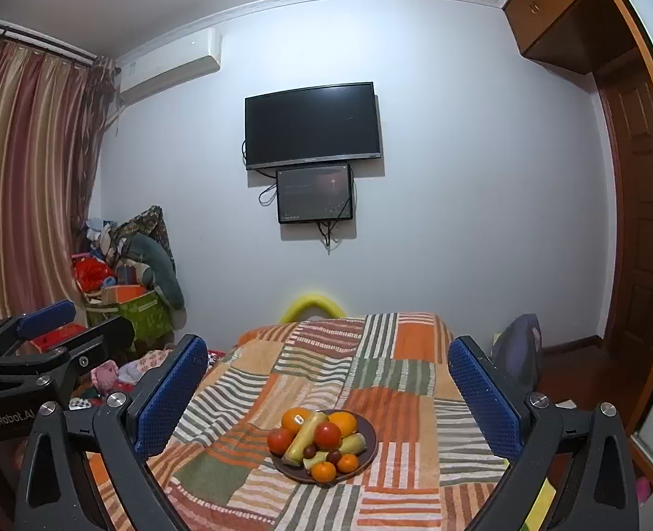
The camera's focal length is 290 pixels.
What distance is the long yellow-green fruit @ column 304, row 437 from the camera at? Don't use digits.
Forty-three centimetres.
Can you measure the long yellow-green fruit @ column 304, row 437 to the dark backpack @ column 519, row 351? Don't use digits.
One hundred thirty-six centimetres.
How far from the camera would you say the spot at column 184, row 452 is? Don't use digits.
Forty centimetres.
is the striped patchwork blanket @ column 381, row 370 more distant from the lens than the dark backpack @ column 519, row 351
No.
depth check: the spot at column 377, row 353 beyond the spot at column 355, row 187?
No.
Say which is nearer to the lens: the dark brown plate @ column 298, row 476 or the spot at column 453, row 70.
The dark brown plate @ column 298, row 476.
Camera-to-spot at column 568, row 249 range? Don't use digits.
One hundred thirty-seven centimetres.
Which has the larger distance to the camera, the spot at column 352, row 456 or the spot at column 455, row 296?
The spot at column 455, row 296.
